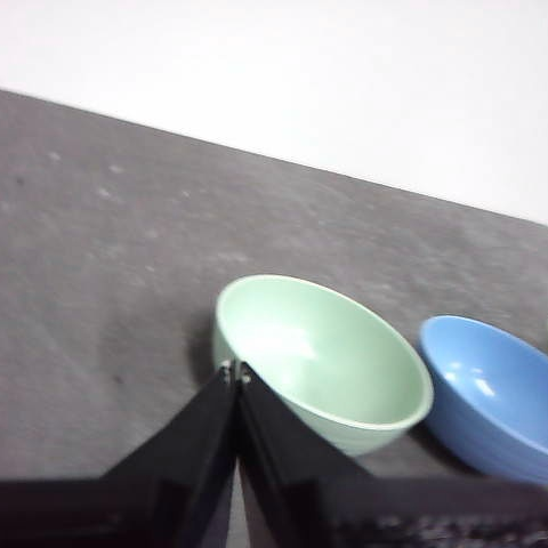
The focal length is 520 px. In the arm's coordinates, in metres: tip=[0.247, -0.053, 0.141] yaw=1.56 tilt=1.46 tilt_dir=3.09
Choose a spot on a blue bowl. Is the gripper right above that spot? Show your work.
Blue bowl: at (507, 394)
Going straight down, the gripper lands: below the image
Gap right in the image ≈ 0.266 m
Gap up in the image ≈ 0.215 m
Image right, in the arm's axes = (cos(yaw), sin(yaw)) = (cos(1.56), sin(1.56)) = (0.011, 1.000)
Image up, in the arm's axes = (-sin(yaw), cos(yaw)) = (-1.000, 0.011)
Move = gap right · image right + gap up · image up = 0.266 · (0.011, 1.000) + 0.215 · (-1.000, 0.011) = (-0.212, 0.268) m
Goal = tip + move = (0.247, -0.053) + (-0.212, 0.268) = (0.035, 0.215) m
Distance to move = √((-0.212)² + 0.268²) = 0.342 m
Lined up (within 0.02 m)? 0.342 ≥ 0.02, so no
